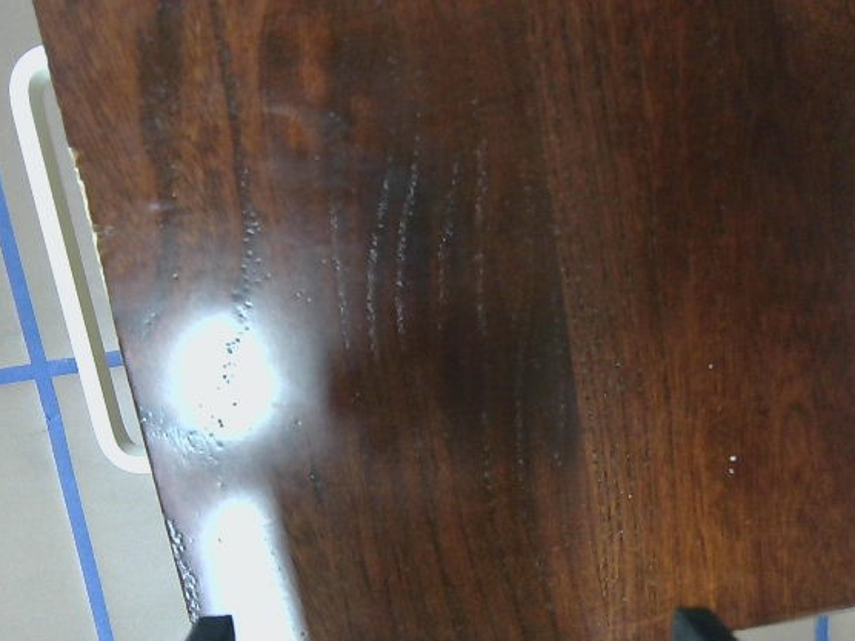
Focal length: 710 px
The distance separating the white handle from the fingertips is 9.6 inches.
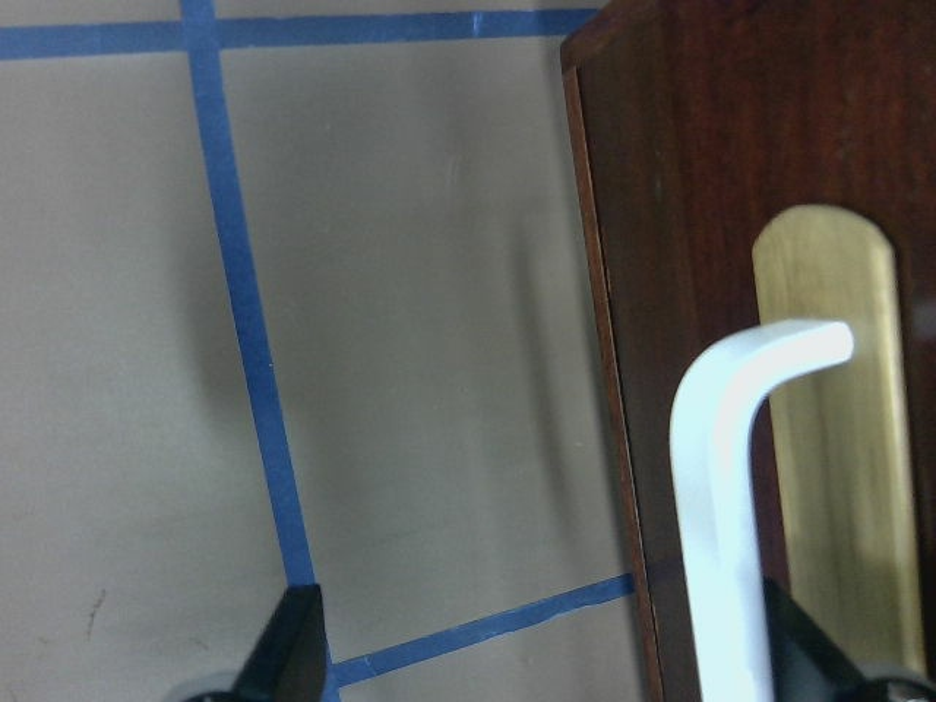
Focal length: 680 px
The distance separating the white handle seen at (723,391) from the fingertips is 2.6 inches.
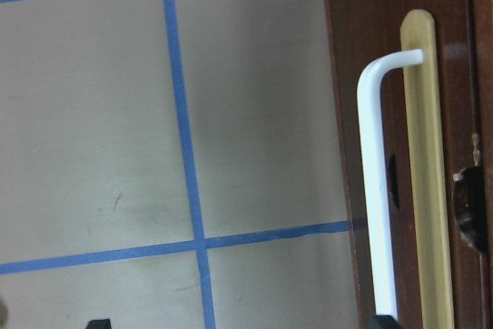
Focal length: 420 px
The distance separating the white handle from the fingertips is 5.5 inches.
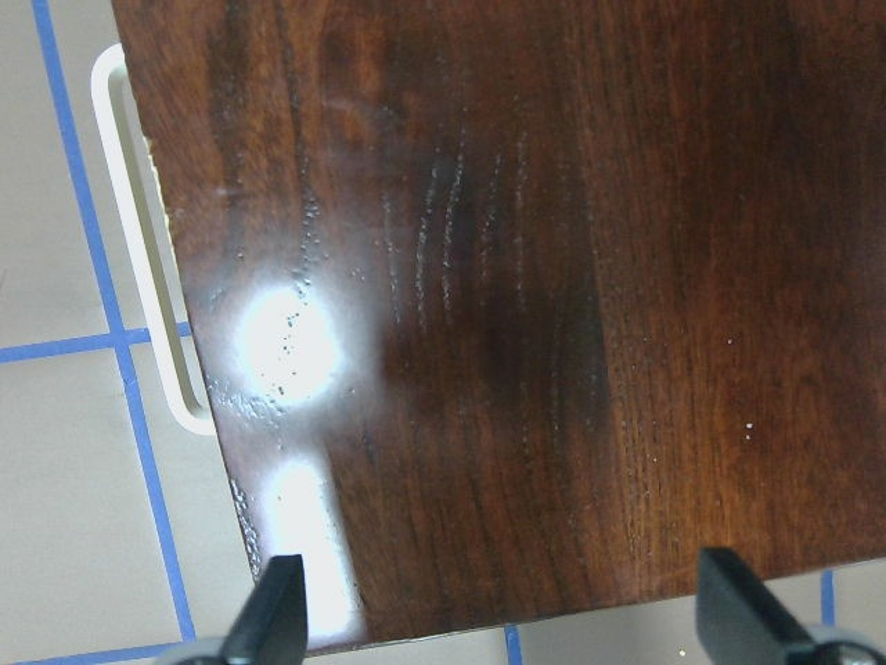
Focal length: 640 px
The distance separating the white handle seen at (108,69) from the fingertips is 9.6 inches.
